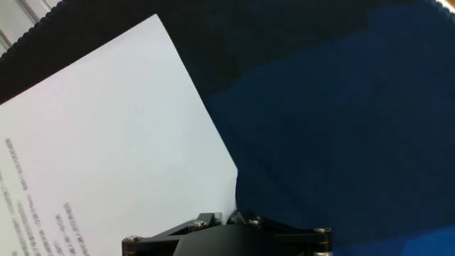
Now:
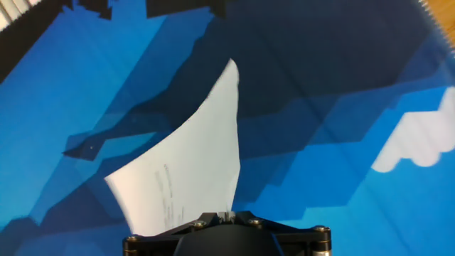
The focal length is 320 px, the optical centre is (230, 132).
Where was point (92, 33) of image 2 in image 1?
out of view
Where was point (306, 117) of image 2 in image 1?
out of view
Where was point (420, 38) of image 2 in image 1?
out of view
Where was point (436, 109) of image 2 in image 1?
out of view
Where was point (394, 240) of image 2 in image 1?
out of view
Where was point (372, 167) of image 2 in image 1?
out of view
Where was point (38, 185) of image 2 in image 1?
out of view
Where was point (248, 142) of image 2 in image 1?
out of view
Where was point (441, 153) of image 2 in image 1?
out of view
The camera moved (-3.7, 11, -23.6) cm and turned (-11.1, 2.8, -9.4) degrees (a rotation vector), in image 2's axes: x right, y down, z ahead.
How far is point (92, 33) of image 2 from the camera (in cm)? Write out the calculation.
In image 1: out of view, so can't triangulate
Depth ~ 54.2 cm
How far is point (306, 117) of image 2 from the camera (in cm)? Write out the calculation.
In image 1: out of view, so can't triangulate
Depth ~ 52.5 cm
